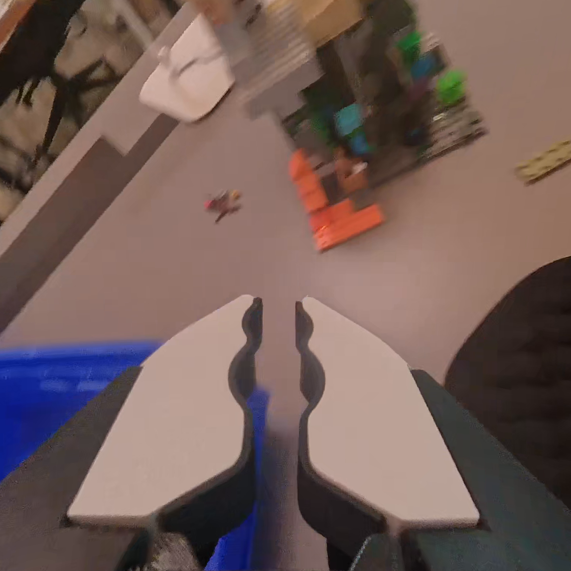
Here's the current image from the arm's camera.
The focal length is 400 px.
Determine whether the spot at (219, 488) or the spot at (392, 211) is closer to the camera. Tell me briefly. The spot at (219, 488), it seems.
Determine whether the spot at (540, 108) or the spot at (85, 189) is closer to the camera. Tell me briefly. The spot at (540, 108), it seems.
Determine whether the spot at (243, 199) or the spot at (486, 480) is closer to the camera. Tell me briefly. The spot at (486, 480), it seems.
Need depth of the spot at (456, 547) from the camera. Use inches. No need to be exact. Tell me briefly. 2 inches or so.
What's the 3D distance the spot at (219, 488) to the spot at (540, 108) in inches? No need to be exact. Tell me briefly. About 12 inches.
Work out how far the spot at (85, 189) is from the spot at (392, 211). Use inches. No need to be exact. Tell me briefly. ~16 inches
